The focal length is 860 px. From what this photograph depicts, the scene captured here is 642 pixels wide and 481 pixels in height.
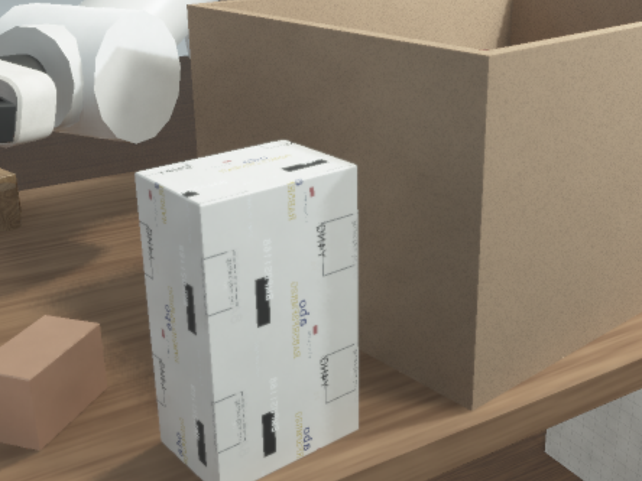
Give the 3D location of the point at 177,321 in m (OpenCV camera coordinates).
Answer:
(-0.075, 0.042, 0.456)

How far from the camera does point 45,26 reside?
2.205ft

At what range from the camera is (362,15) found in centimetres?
76.8

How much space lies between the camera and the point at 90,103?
0.677 m

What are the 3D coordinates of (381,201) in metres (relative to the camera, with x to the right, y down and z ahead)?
(0.038, -0.025, 0.549)

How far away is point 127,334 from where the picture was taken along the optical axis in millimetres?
638

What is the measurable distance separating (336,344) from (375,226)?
10.3cm

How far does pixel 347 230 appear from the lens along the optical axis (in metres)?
0.467

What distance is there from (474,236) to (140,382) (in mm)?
242

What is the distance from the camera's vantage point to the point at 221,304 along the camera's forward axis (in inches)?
16.87

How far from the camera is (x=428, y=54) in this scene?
0.483m

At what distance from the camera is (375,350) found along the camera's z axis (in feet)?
1.950

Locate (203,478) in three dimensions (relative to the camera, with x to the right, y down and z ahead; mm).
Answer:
(-64, 130, 479)

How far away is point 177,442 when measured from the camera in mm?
496
